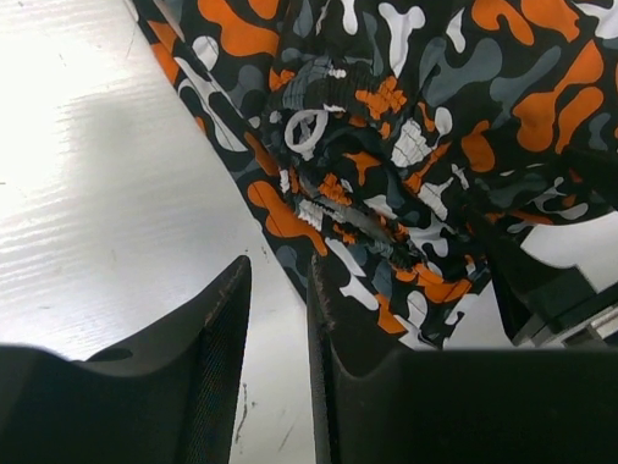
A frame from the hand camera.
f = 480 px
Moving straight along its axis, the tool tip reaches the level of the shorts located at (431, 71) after 13.2 centimetres.
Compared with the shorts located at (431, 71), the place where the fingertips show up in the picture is lower.
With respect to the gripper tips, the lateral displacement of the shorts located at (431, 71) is 7.5 centimetres right.
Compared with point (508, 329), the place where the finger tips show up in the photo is higher.
